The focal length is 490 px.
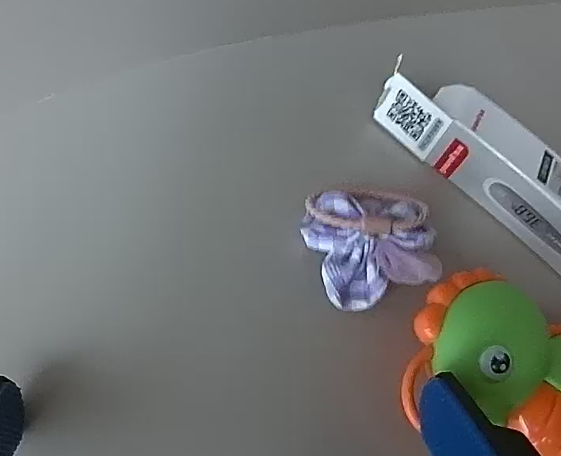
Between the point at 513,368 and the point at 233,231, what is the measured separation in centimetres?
8.8

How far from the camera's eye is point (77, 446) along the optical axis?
4.07 inches

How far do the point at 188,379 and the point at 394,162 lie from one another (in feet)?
0.347

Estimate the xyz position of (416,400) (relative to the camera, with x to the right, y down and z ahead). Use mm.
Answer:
(38, 46, 125)

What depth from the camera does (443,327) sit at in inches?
4.82

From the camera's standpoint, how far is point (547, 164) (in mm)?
158

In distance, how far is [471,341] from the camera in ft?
0.381

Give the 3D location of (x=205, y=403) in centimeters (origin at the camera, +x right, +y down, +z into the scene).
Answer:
(-1.8, 4.4, 11.7)

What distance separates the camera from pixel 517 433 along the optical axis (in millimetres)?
84

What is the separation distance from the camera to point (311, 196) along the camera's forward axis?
14.9cm

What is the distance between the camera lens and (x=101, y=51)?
154mm

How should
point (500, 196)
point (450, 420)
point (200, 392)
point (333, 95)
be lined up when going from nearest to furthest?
point (450, 420) < point (200, 392) < point (500, 196) < point (333, 95)

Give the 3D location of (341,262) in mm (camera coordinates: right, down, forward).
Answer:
(17, 10, 136)

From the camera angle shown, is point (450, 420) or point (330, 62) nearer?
point (450, 420)

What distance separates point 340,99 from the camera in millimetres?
185

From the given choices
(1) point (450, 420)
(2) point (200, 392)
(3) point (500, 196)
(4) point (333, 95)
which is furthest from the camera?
(4) point (333, 95)

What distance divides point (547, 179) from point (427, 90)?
0.232 ft

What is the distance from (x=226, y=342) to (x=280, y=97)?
3.73 inches

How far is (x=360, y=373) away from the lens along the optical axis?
0.131 m

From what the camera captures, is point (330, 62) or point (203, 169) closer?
point (203, 169)

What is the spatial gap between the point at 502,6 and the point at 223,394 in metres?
0.298

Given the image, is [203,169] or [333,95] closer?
[203,169]

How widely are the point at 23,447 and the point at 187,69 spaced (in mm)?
139
